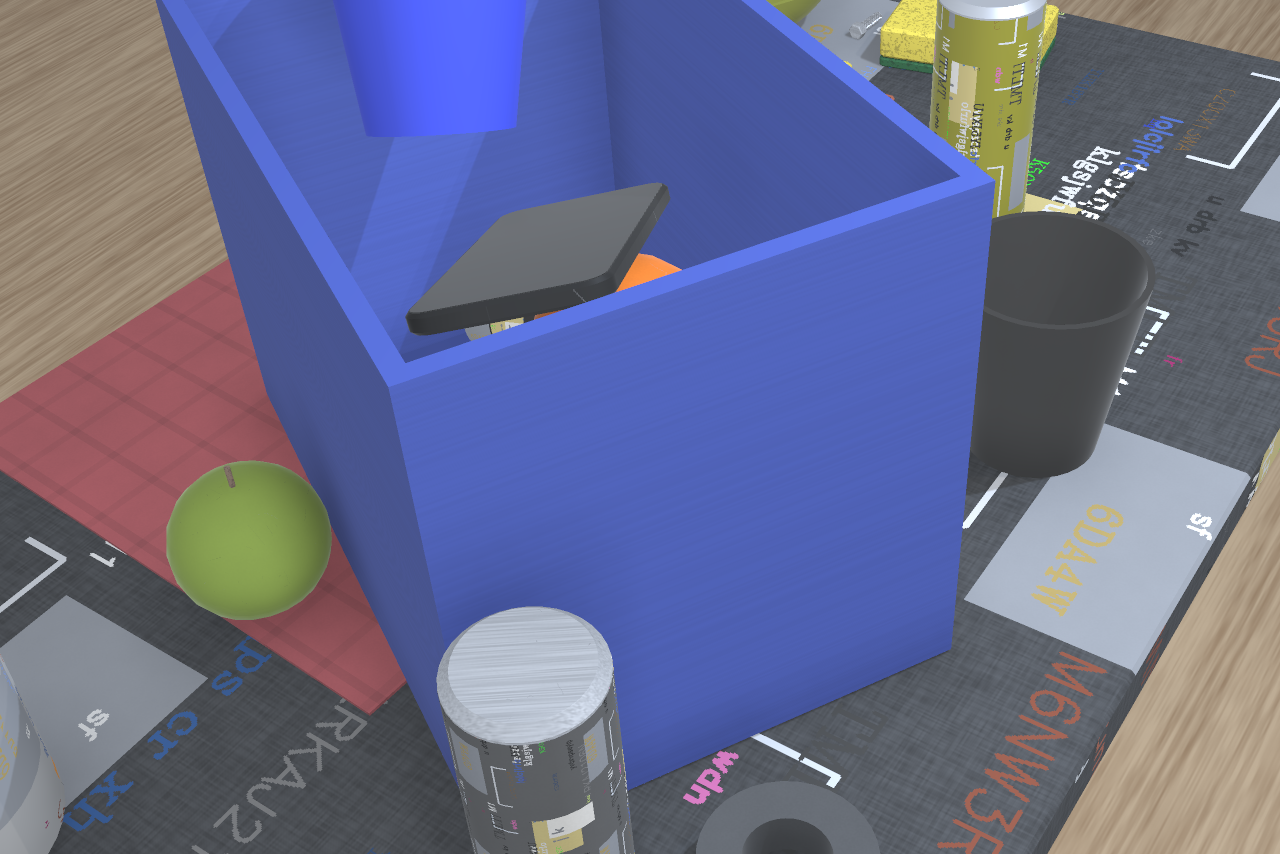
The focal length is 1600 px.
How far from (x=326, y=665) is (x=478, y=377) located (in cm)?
24.8

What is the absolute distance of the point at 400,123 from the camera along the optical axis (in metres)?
0.63

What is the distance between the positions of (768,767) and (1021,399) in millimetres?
195

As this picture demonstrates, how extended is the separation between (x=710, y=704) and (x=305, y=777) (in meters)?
0.16

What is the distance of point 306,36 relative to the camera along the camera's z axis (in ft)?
2.25

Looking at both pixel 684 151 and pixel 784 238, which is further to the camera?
pixel 684 151

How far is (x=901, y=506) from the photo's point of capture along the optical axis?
0.57m

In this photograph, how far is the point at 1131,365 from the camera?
0.77 m

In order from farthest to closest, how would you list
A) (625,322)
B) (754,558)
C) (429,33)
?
(429,33) → (754,558) → (625,322)

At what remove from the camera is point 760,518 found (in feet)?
1.78

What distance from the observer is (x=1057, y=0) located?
8.040 ft

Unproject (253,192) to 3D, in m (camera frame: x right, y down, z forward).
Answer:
(-0.138, -0.084, 0.571)

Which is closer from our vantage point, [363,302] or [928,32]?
[363,302]

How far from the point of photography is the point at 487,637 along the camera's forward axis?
485 millimetres

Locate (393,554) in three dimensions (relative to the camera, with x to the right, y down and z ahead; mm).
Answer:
(-85, 44, 551)

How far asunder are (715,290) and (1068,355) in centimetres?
23.9

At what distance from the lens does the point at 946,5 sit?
30.78 inches
